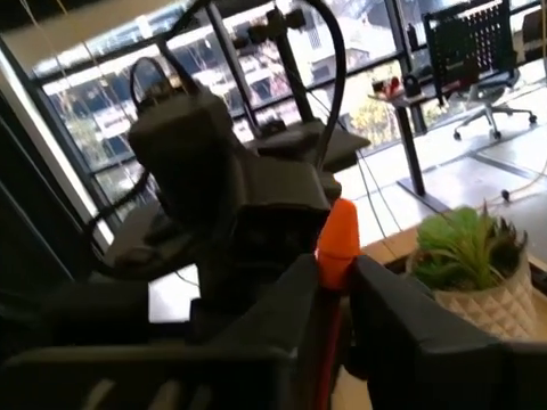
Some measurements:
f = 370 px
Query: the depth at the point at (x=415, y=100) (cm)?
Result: around 223.1 centimeters
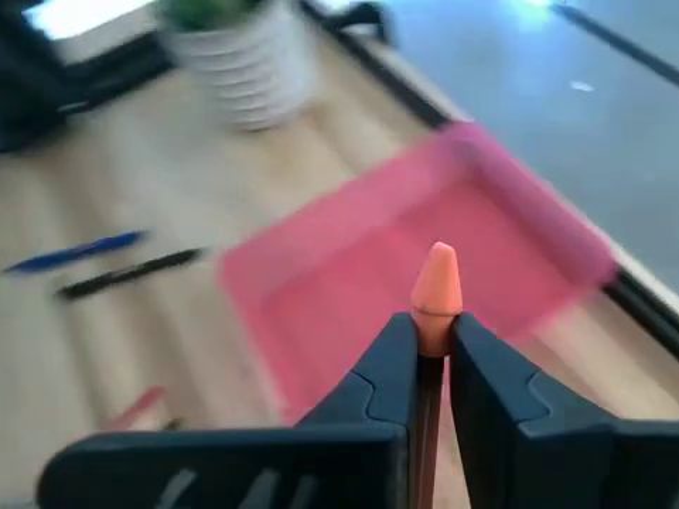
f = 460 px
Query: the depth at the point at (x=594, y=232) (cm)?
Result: around 31.9 centimeters
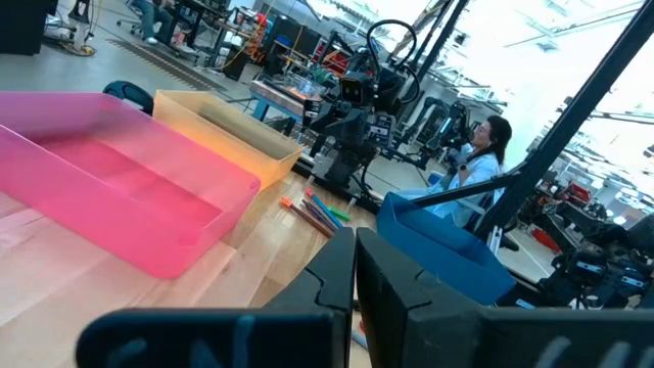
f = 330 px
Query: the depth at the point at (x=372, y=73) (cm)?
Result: around 63.5 centimeters
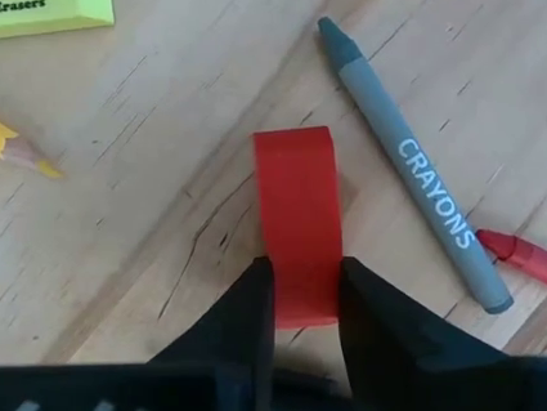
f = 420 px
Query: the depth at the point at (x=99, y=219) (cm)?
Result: around 10.1 centimeters
